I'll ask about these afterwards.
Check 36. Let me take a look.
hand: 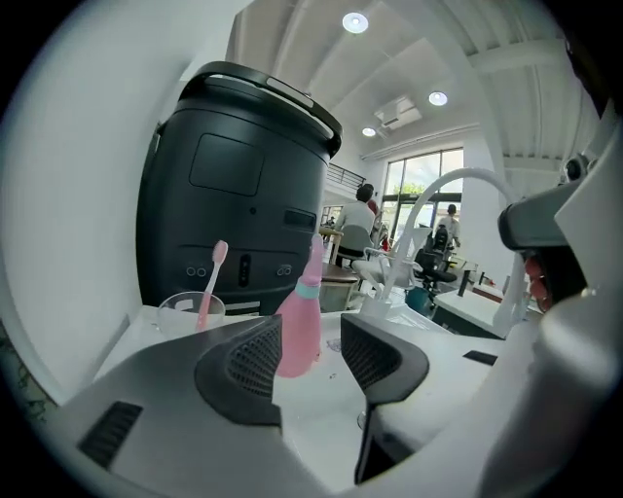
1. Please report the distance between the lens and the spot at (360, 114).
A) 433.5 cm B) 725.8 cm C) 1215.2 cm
A)
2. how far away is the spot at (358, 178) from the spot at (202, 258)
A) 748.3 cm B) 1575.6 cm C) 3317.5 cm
A)
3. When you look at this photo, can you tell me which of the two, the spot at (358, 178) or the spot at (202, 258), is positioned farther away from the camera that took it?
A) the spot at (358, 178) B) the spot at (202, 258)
A)
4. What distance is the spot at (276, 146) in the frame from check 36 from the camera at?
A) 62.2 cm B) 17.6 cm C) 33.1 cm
C)
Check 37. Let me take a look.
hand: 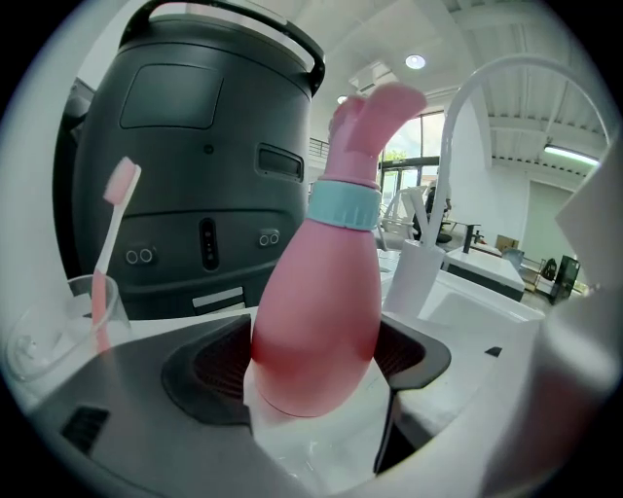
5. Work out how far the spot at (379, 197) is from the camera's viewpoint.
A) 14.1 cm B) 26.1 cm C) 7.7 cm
C)
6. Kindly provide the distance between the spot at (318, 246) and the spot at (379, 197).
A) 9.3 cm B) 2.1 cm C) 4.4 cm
C)
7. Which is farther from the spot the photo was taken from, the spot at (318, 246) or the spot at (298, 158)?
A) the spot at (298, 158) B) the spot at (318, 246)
A)
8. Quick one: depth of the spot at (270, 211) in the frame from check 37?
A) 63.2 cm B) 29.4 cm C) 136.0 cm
B)
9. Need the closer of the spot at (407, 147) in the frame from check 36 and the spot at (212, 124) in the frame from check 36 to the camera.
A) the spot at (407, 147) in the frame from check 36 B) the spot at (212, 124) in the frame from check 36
B)
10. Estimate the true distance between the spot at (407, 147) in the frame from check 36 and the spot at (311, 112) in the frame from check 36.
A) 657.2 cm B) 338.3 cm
A)
